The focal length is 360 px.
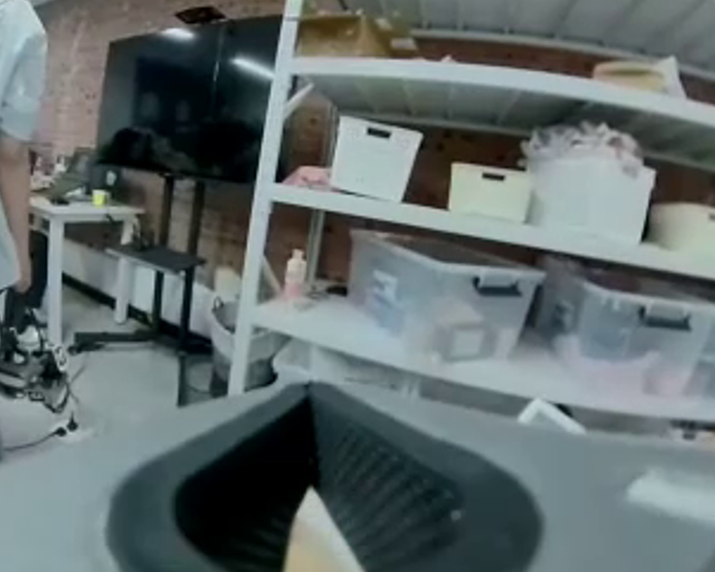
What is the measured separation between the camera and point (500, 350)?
1.117 m

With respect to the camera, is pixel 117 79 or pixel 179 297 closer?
pixel 117 79

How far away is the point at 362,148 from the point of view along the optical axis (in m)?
1.005

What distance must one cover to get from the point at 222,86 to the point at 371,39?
645 mm

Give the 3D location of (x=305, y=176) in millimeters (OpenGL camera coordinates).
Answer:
(-172, 369, -1165)

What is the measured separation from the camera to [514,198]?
3.321 feet

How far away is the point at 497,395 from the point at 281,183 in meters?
1.069

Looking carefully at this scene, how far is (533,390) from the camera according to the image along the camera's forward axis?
1.007 metres

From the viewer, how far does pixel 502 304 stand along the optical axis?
105.3 cm

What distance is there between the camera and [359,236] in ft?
4.301

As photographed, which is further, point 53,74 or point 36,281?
point 53,74

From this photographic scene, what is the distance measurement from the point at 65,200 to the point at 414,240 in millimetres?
1782

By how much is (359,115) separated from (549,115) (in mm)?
805

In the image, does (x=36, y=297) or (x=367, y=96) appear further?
(x=36, y=297)

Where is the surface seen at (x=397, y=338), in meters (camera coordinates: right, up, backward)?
(0.124, -0.160, -1.124)

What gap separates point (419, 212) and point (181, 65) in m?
1.212

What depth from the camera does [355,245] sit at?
137.7 centimetres

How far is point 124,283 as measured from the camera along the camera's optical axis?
6.101 ft

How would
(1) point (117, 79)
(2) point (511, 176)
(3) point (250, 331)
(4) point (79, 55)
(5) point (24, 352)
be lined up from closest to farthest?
(5) point (24, 352) → (2) point (511, 176) → (3) point (250, 331) → (1) point (117, 79) → (4) point (79, 55)

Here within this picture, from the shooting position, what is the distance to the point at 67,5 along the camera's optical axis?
1829 millimetres

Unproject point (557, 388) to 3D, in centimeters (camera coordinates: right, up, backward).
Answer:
(56.9, -30.4, -100.4)

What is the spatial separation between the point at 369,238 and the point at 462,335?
1.457ft

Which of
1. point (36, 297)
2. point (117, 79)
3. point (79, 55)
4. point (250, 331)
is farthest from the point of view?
point (79, 55)
